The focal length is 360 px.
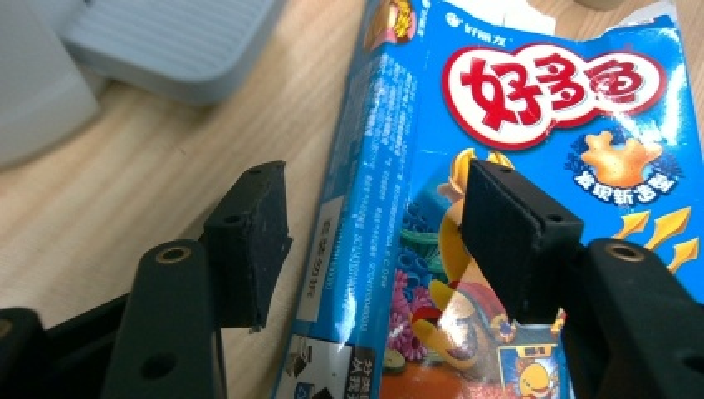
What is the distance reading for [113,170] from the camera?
0.339 ft

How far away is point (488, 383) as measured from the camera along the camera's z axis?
0.09 metres

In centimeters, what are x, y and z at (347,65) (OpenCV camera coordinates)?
(-0.2, -5.1, 13.7)

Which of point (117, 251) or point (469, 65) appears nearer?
point (117, 251)

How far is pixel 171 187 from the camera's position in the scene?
4.18 inches

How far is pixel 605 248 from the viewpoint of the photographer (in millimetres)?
66

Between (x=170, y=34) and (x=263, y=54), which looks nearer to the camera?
(x=170, y=34)

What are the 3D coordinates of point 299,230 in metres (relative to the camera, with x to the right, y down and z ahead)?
(-0.016, 0.009, 0.112)

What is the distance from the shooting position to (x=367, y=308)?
0.291ft

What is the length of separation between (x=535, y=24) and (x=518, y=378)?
0.15 meters

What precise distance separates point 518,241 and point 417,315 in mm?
34

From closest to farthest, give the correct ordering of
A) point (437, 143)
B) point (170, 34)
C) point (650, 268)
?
point (650, 268), point (170, 34), point (437, 143)

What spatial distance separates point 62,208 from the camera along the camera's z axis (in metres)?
0.10

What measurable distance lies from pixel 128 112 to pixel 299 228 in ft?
0.21

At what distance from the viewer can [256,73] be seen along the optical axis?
12.5cm

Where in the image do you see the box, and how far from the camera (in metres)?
(530, 100), 0.124 metres

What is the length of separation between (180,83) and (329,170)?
0.162ft

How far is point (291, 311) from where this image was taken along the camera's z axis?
104 mm
